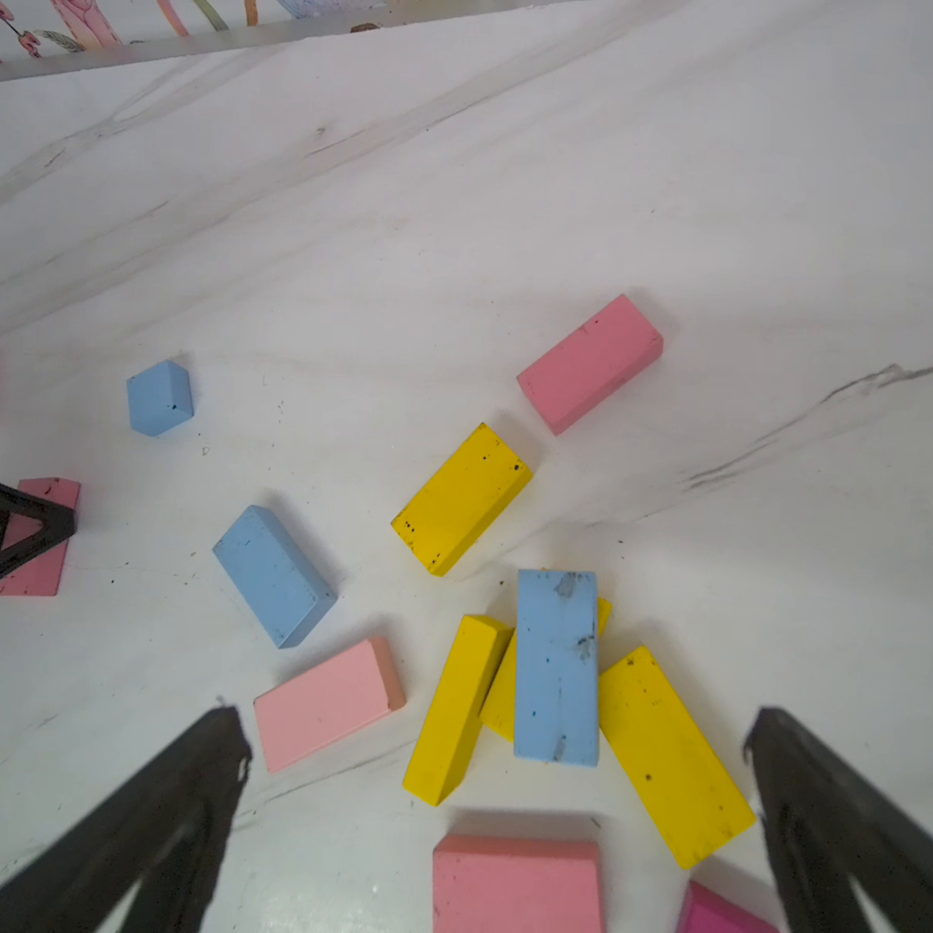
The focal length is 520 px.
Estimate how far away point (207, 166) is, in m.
0.35
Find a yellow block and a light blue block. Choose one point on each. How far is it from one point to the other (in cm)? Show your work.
Yellow block: pixel (485, 474), depth ≈ 22.9 cm
Light blue block: pixel (288, 594), depth ≈ 23.8 cm
Difference across the image ≈ 10.4 cm
Depth difference = 23.8 - 22.9 = 0.9 cm
Distance = √(difference across the image² + depth difference²) = √(10.4² + 0.9²) = 10.4 cm
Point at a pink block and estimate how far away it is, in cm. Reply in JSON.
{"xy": [345, 694], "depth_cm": 21.9}
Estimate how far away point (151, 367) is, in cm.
29.6
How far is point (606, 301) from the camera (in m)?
0.25
